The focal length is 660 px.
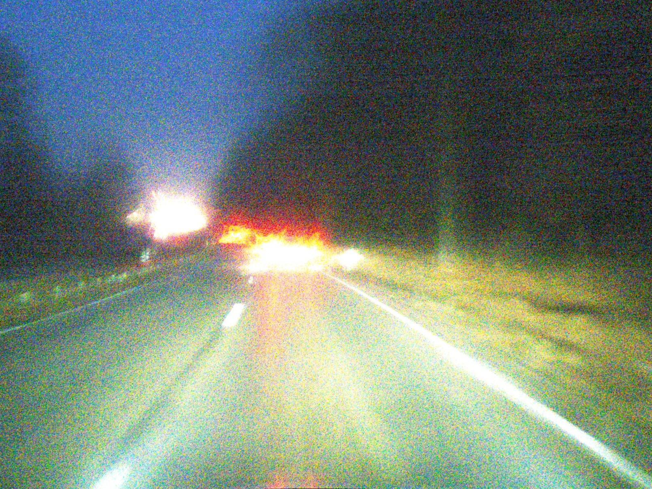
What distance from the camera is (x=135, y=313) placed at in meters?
14.1

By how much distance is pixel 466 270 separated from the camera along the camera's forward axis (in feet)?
76.8

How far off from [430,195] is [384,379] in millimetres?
21515

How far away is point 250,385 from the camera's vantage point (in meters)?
7.20

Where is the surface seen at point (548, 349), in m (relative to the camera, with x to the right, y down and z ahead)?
(2.84, 1.28, 8.48)

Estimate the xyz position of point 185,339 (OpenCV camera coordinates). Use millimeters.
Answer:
(-2248, 1440, 10475)

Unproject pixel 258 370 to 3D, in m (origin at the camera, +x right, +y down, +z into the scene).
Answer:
(-0.84, 1.48, 8.13)

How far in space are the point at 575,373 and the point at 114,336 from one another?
707 centimetres

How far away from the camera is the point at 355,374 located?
785cm

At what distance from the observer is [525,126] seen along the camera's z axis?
19.5 metres

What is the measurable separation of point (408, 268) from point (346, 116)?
1475cm

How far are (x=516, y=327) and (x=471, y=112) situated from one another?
1361cm

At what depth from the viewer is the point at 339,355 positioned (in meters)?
9.14

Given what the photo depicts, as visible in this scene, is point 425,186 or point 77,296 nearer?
point 77,296

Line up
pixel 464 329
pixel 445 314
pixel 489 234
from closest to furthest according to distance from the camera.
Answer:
pixel 464 329
pixel 445 314
pixel 489 234

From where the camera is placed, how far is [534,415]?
246 inches

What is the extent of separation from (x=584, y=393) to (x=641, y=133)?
897cm

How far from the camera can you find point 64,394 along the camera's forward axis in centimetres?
675

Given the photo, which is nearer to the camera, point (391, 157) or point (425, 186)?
point (425, 186)

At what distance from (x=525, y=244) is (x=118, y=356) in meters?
14.0

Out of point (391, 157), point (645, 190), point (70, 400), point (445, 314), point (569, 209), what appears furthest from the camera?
point (391, 157)

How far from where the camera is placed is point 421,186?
28.7m

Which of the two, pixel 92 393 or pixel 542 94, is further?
pixel 542 94
